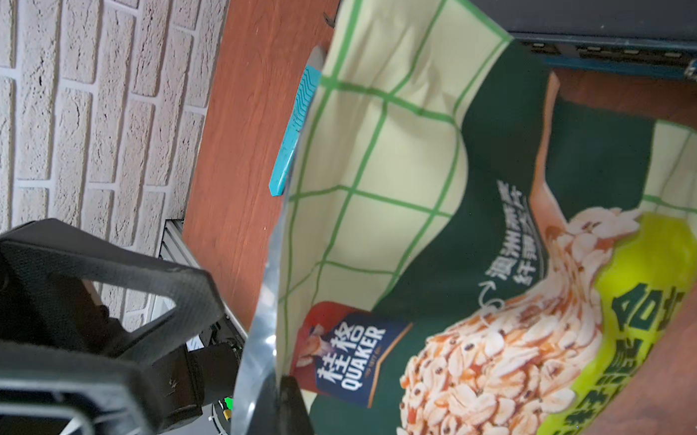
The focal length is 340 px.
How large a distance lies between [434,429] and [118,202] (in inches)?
23.25

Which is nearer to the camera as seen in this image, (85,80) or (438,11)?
(438,11)

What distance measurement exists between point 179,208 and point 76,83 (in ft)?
0.876

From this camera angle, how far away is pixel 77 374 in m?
0.063

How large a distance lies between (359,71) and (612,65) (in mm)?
195

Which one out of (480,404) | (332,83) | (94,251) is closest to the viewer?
(332,83)

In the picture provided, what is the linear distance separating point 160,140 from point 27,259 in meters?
0.514

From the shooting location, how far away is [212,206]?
1.650ft

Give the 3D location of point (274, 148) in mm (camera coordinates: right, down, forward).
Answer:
(-94, -81, 406)

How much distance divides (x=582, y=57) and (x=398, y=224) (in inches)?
7.00

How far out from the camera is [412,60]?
0.255ft

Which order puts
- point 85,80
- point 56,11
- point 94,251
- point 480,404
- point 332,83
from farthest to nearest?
point 85,80 > point 56,11 > point 480,404 > point 94,251 > point 332,83

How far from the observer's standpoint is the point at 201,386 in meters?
0.390

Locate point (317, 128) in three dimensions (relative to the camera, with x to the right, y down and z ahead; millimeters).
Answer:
(-7, -18, 71)

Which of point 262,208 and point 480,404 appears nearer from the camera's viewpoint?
point 480,404

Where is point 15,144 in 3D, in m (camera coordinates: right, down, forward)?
(-0.465, -0.095, 0.387)

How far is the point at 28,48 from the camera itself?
1.185 feet

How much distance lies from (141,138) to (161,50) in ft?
0.458

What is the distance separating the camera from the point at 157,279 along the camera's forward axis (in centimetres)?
9.9

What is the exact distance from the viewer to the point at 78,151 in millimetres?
448

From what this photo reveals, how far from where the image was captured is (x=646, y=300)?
0.154 metres

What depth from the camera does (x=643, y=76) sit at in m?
0.210

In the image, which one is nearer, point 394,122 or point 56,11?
point 394,122
